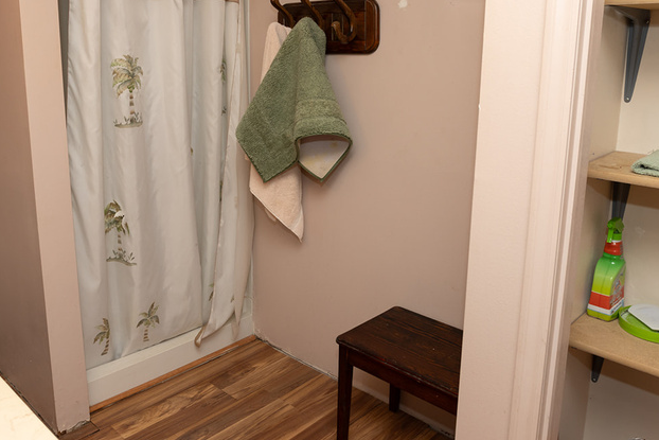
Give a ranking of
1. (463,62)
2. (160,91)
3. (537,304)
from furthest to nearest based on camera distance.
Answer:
(160,91) > (463,62) > (537,304)

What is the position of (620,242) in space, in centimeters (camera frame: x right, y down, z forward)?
(69, 5, 141)

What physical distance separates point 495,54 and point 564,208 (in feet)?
1.05

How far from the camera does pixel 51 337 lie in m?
1.84

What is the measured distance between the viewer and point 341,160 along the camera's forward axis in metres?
2.03

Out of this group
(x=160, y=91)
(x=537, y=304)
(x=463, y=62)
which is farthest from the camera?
(x=160, y=91)

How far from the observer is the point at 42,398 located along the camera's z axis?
1.97 meters

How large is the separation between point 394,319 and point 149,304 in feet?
3.26

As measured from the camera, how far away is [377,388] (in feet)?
7.23

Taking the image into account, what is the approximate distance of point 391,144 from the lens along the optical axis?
1923mm

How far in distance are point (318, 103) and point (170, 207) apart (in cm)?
76

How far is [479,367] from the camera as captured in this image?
1.26 m

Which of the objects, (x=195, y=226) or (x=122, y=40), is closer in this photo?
(x=122, y=40)

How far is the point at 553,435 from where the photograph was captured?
1.28 metres

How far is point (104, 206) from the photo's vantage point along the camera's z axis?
2.01 metres

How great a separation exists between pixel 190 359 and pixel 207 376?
0.40 feet

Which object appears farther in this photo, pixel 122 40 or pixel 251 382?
pixel 251 382

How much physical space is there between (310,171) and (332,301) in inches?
21.6

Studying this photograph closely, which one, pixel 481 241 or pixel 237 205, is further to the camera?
pixel 237 205

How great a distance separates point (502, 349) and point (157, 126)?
147 cm

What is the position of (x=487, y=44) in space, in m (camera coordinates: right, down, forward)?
(0.31, -0.35, 1.09)

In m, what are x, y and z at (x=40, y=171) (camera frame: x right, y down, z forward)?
(-0.92, -0.16, 1.69)

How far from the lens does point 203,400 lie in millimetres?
2176
